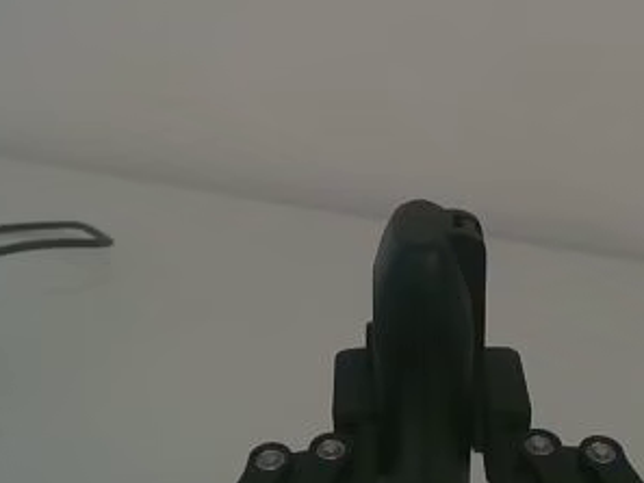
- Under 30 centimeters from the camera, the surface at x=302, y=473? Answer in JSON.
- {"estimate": true}
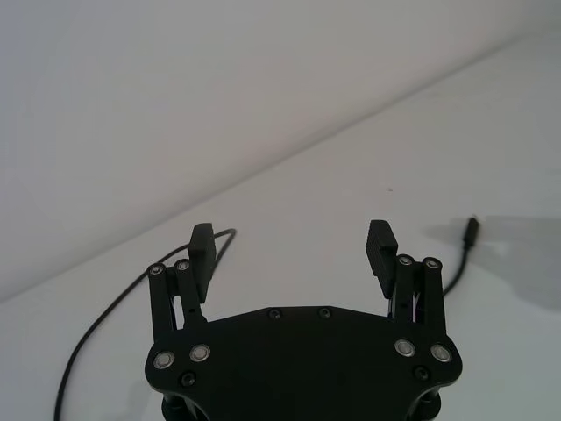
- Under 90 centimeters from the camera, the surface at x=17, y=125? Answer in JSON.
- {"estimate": true}
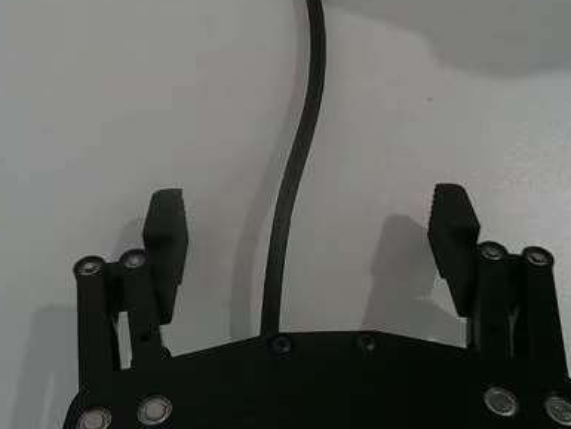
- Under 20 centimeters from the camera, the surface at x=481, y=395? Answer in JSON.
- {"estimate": true}
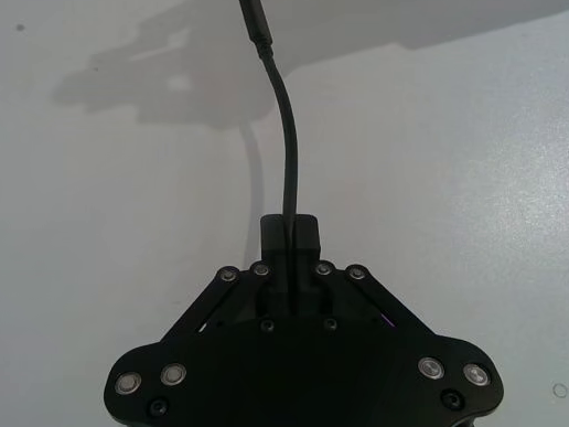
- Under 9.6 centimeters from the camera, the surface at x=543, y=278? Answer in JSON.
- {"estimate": false}
